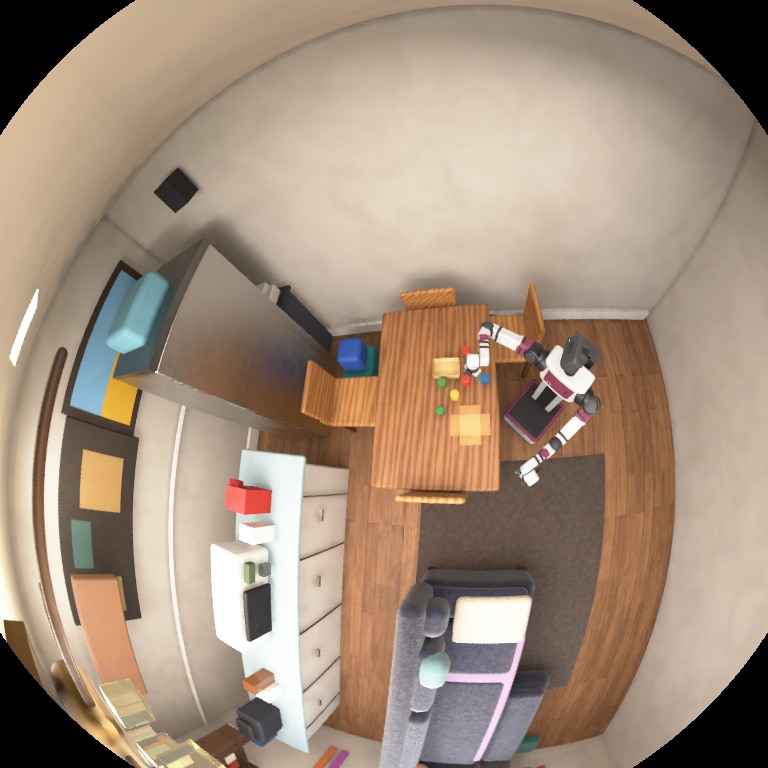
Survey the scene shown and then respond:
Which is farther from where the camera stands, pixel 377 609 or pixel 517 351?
pixel 377 609

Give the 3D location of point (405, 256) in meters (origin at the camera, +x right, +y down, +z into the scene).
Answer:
(0.167, -0.988, 1.978)

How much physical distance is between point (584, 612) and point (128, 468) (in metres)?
4.176

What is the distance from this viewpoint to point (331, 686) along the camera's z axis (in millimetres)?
1609

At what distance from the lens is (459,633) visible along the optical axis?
132.8 cm

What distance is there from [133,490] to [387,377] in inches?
91.50

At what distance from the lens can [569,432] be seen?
3.876 ft

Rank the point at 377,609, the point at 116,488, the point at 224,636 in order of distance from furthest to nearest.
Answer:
the point at 377,609 → the point at 116,488 → the point at 224,636

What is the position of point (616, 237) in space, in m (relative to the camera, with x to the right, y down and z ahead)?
(1.753, -1.105, 1.341)

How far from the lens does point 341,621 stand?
6.864 ft

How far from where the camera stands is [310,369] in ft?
6.684

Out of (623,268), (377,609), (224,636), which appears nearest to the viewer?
(224,636)

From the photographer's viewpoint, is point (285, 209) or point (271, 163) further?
point (285, 209)

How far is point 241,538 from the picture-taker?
146.2 cm

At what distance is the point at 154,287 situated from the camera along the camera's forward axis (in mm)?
1133

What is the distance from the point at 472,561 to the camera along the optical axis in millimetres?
1993

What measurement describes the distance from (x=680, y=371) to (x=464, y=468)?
96.78 inches

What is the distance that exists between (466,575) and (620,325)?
292.4 cm

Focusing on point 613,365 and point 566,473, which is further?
point 613,365

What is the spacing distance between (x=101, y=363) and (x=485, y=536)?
3473 mm

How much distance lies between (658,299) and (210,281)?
13.121 ft

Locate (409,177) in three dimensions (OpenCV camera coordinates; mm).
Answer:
(150, -1216, 1303)

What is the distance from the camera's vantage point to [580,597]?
151.4cm
